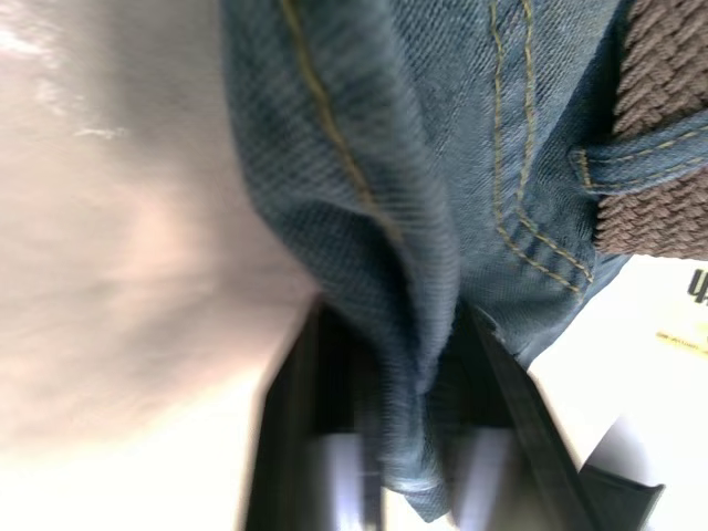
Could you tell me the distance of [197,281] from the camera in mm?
82

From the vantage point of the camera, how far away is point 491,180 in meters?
0.095

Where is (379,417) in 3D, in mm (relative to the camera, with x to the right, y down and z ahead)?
(4, 24, 65)

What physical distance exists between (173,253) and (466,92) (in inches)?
2.35

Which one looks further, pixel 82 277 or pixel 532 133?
pixel 532 133

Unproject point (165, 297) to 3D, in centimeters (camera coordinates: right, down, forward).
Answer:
(-3.4, 0.7, 8.0)

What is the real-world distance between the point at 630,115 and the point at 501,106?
0.047 metres

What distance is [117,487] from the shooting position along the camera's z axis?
0.305 ft

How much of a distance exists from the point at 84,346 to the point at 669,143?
140 mm

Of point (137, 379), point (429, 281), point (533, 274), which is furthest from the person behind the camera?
point (533, 274)

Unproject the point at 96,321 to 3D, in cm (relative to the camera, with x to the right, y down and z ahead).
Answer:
(-4.4, 1.1, 7.5)

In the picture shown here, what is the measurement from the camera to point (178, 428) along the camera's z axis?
0.313 feet

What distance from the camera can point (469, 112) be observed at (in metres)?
0.081

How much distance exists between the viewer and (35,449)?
0.079 m

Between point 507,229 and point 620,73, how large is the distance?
0.046 metres

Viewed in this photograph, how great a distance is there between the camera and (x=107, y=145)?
2.52 inches

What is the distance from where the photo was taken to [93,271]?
7.1 centimetres

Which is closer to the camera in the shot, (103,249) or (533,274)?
(103,249)

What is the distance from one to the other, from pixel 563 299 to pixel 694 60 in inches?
2.66

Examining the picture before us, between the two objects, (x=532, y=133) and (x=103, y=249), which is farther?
(x=532, y=133)

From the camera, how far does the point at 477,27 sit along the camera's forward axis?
71mm

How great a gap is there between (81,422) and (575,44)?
12.3 cm

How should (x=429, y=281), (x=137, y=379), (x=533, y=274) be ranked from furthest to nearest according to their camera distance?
(x=533, y=274) → (x=137, y=379) → (x=429, y=281)
